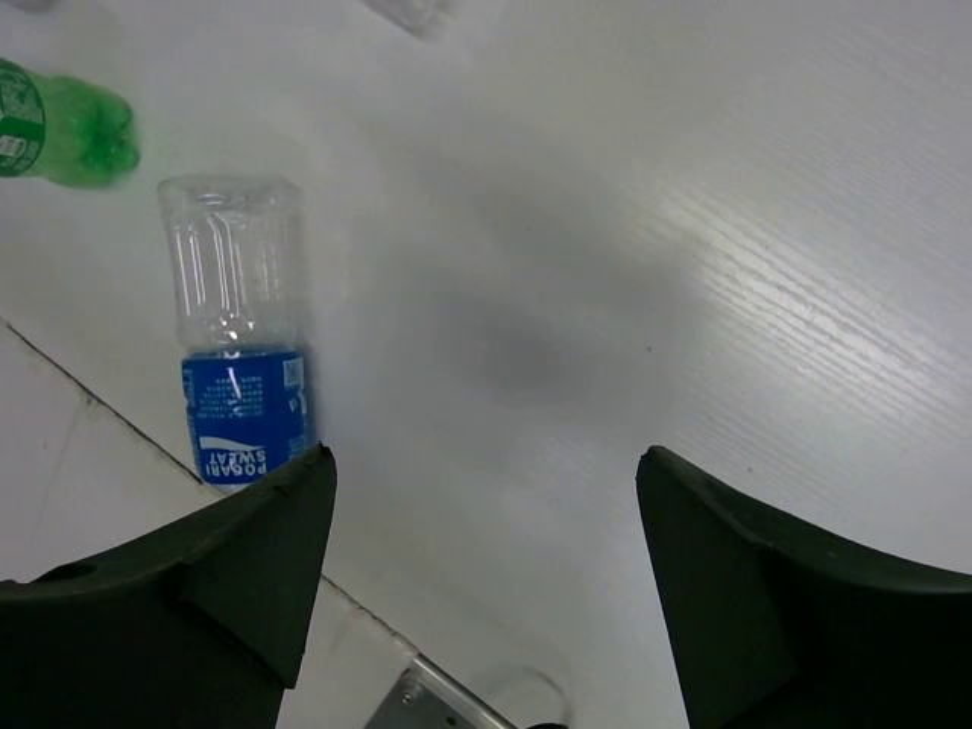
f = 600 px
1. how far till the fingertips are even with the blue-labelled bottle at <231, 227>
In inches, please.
8.1 inches
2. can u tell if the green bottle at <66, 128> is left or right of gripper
Left
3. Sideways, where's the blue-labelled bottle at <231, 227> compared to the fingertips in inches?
5.8 inches left
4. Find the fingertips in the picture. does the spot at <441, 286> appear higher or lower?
Higher
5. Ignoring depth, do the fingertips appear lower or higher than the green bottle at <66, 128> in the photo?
Lower
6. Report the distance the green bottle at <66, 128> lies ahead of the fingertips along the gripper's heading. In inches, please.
9.1 inches
